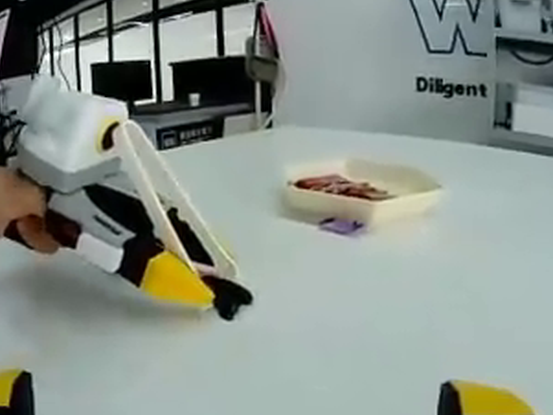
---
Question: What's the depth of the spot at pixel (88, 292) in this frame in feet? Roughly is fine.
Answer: 1 ft

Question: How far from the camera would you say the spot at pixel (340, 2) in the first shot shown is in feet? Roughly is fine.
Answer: 8 ft

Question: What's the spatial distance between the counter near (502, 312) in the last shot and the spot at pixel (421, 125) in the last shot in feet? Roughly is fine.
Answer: 8 ft

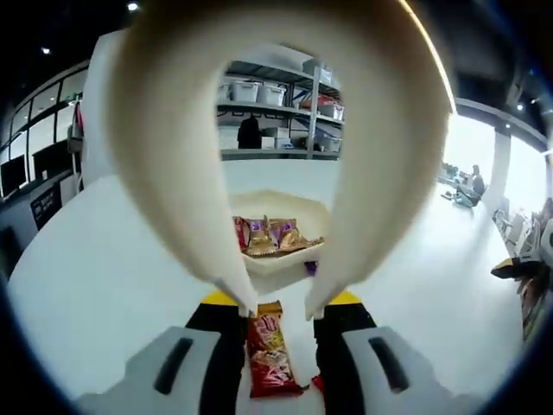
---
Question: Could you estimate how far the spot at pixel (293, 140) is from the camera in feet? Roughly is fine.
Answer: 9 ft

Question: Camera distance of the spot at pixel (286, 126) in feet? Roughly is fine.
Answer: 9 ft

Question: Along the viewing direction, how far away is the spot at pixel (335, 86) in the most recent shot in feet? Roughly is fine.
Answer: 7 ft

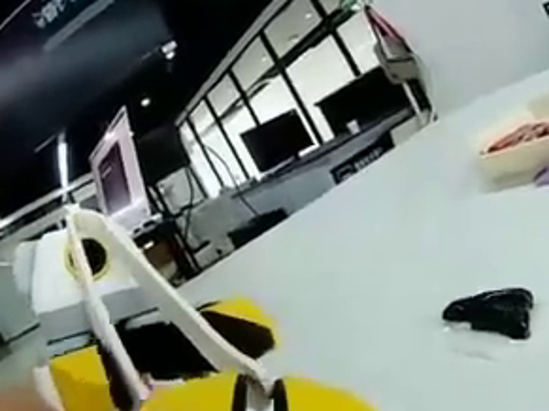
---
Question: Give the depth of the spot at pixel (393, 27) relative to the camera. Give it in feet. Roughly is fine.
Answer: 9 ft

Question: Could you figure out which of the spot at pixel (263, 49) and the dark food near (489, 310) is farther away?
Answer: the spot at pixel (263, 49)

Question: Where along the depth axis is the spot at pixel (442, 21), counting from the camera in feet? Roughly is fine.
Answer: 8 ft

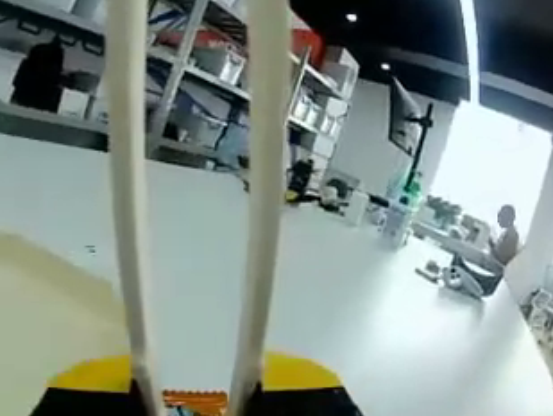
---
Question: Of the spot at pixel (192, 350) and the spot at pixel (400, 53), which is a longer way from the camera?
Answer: the spot at pixel (400, 53)

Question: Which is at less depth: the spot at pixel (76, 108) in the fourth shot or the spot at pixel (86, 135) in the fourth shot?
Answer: the spot at pixel (76, 108) in the fourth shot

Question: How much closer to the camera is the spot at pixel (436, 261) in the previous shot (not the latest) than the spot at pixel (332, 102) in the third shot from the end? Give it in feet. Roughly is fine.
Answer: 9 ft

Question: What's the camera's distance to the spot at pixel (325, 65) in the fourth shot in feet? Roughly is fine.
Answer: 16 ft

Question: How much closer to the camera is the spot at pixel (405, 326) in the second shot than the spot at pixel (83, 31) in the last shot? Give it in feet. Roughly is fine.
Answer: 6 ft

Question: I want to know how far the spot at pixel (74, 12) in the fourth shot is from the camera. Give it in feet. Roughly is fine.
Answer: 5 ft

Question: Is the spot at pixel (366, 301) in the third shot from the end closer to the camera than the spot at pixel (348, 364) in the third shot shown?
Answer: yes

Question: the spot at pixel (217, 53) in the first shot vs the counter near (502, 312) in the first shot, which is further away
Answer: the spot at pixel (217, 53) in the first shot

